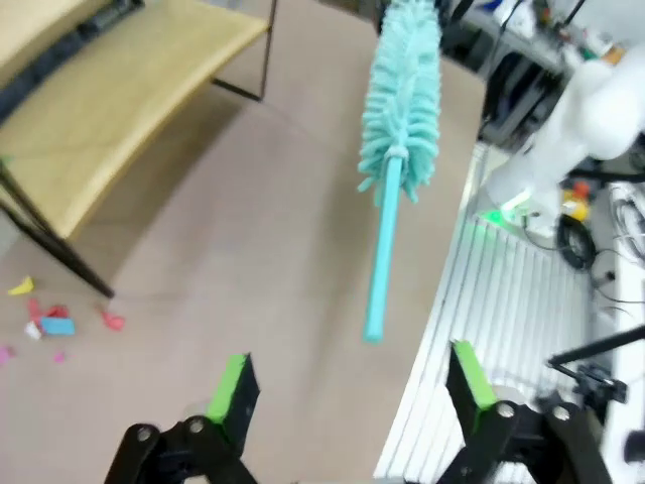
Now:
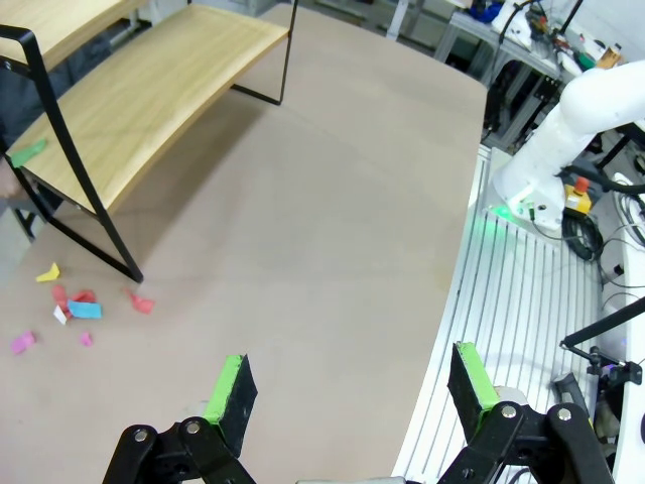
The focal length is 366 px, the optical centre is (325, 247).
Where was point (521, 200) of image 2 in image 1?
[515, 206]
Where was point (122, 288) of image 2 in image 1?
[94, 304]
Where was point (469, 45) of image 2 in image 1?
[468, 33]
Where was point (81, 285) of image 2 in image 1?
[53, 300]
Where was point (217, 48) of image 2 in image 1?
[189, 48]
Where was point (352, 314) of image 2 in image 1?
[327, 335]
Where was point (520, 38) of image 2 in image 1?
[521, 31]
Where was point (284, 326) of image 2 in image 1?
[256, 347]
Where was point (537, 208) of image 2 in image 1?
[530, 214]
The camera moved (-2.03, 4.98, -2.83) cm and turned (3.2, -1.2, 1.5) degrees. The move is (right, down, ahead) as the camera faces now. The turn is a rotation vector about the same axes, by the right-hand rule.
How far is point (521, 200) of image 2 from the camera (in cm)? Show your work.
Same point in image 1: (515, 206)
Lens distortion: too large to triangulate
Estimated depth ≈ 79.1 cm
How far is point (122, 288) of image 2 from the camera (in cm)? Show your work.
Same point in image 1: (94, 304)
Lens distortion: too large to triangulate
Estimated depth ≈ 43.3 cm
